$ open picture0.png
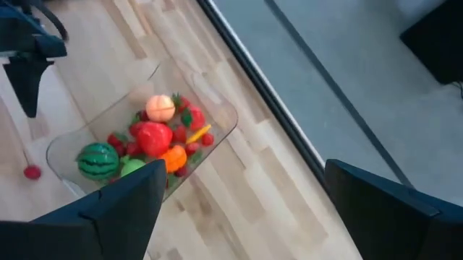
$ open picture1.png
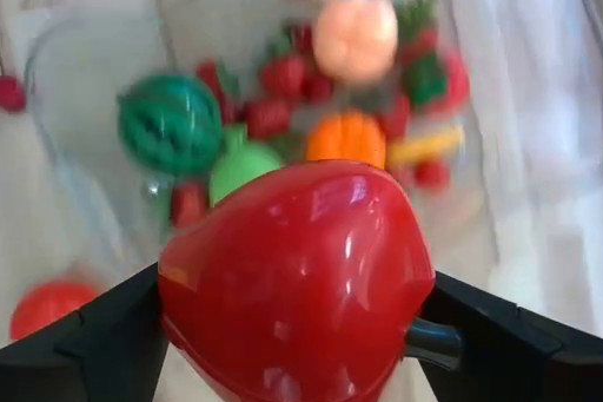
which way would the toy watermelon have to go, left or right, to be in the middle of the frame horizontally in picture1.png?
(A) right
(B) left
A

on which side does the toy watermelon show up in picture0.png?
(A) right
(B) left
B

